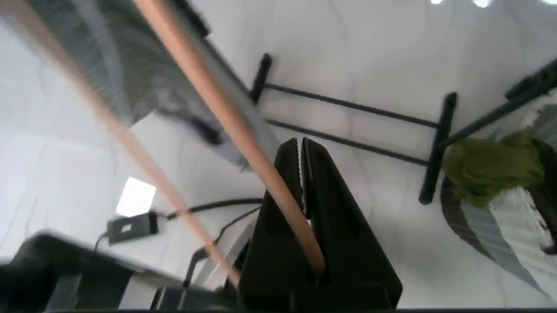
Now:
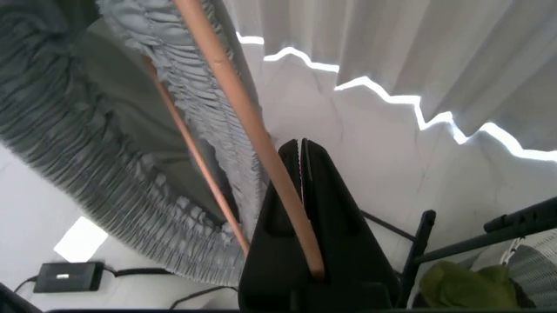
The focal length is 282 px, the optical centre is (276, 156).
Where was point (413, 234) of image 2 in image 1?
[435, 120]
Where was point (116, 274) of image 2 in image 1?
[168, 217]
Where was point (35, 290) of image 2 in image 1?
[110, 242]
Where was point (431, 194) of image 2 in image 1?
[451, 74]
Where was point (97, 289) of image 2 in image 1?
[157, 231]
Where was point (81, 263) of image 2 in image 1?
[137, 216]
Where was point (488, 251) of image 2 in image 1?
[511, 118]
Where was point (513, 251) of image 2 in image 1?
[538, 113]
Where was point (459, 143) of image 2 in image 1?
[480, 5]
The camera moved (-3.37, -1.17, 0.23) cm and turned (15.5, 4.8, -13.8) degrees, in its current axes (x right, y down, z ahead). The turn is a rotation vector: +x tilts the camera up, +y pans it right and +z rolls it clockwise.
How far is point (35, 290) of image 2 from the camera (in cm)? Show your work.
In image 1: (110, 242)
Lens distortion: too large to triangulate
Depth ≈ 95.9 cm
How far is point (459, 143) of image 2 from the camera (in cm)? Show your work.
In image 1: (480, 5)
Lens distortion: small
Without the rotation = (480, 5) rotated by (-15.5, -4.8, 13.8) degrees = (450, 139)
Shift in x = 450 - 459 = -9 px, too small to triangulate
Depth ≈ 116.8 cm
